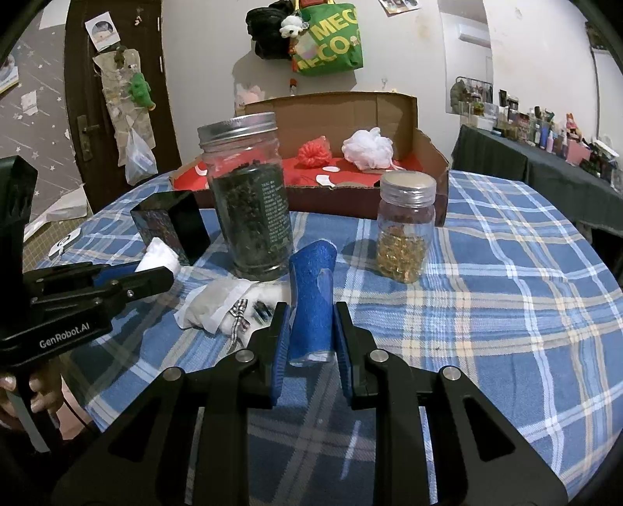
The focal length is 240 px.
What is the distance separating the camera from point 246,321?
14.5 centimetres

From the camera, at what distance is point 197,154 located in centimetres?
149.4

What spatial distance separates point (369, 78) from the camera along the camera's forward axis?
3.247 ft

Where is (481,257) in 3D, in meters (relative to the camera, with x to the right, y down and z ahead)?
(0.164, 0.009, 0.188)

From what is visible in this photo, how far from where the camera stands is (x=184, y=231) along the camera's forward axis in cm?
20.8

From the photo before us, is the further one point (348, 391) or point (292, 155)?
point (292, 155)

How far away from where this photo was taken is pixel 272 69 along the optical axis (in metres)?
1.061

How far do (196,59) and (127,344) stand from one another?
170.6cm

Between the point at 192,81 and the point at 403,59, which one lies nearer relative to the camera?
the point at 403,59

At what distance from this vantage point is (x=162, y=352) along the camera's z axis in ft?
0.451

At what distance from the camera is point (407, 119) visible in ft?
1.275

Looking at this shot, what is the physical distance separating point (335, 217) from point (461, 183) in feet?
0.860

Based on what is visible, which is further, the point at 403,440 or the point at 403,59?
the point at 403,59

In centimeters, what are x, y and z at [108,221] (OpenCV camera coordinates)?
(-40.4, -5.4, 35.5)

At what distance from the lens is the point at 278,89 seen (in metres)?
1.131

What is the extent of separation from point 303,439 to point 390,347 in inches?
2.98

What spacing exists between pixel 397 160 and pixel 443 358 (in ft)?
1.363

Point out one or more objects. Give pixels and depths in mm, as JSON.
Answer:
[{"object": "blue foam roll", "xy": [312, 296], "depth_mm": 116}, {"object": "red pouf", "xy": [314, 154], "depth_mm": 403}, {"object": "open cardboard box", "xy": [428, 156], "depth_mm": 278}, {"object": "white pouf", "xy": [368, 148], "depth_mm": 368}]
